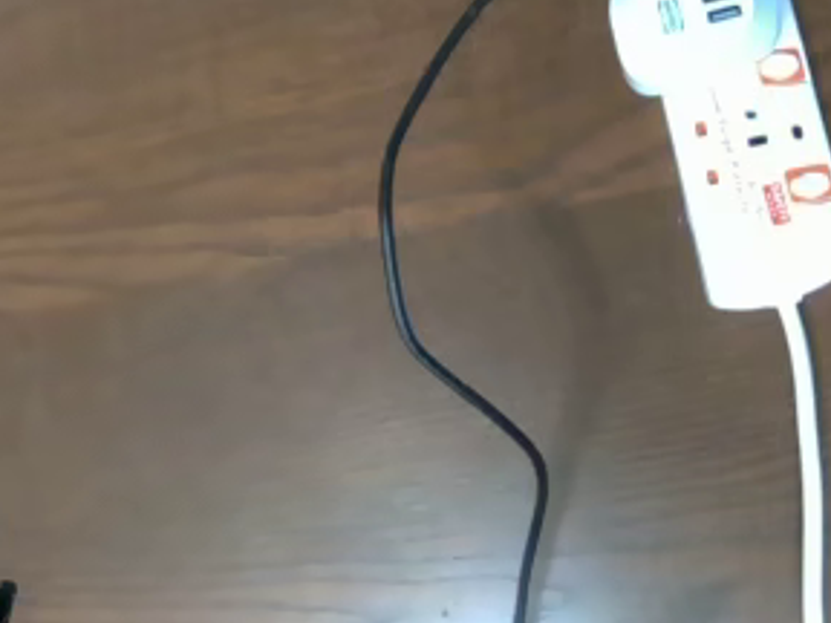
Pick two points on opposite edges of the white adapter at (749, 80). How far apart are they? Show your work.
True span ≈ 6.6 cm
Endpoints: (665, 103), (810, 64)
Span in the image = √((810 - 665)² + (103 - 64)²) = 150 px
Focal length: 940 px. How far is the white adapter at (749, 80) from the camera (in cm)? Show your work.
Distance from the camera = focal length × true span / span in the image = 940 × 6.6 / 150 = 41.4 cm
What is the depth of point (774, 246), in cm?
40.5
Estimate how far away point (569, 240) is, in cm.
45.3
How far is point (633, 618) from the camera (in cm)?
42.7
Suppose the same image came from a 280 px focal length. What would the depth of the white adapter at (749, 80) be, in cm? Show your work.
Distance from the camera = focal length × true span / span in the image = 280 × 6.6 / 150 = 12.3 cm
